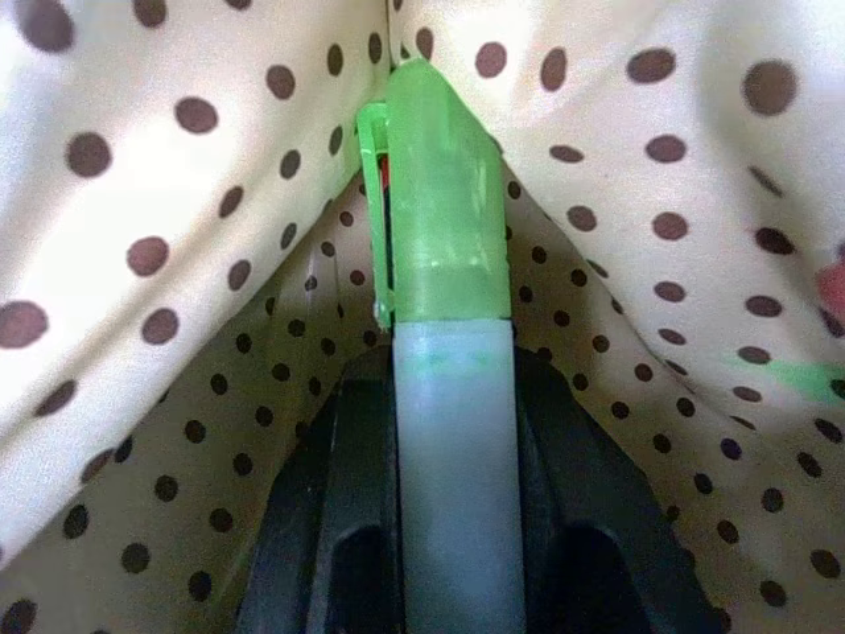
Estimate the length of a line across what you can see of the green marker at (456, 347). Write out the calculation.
Actual size ≈ 1.6 cm
Edges: (394, 353), (511, 342)
Apparent size = sqrt((511 - 394)^2 + (353 - 342)^2) = 118 px
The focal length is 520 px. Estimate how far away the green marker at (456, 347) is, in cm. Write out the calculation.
Distance = focal length * actual size / apparent size = 520 * 1.6 / 118 = 7.1 cm
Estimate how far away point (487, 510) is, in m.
0.067
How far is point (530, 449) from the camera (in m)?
0.067
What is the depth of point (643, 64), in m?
0.058
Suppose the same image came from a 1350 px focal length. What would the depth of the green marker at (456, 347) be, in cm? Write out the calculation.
Distance = focal length * actual size / apparent size = 1350 * 1.6 / 118 = 18.3 cm
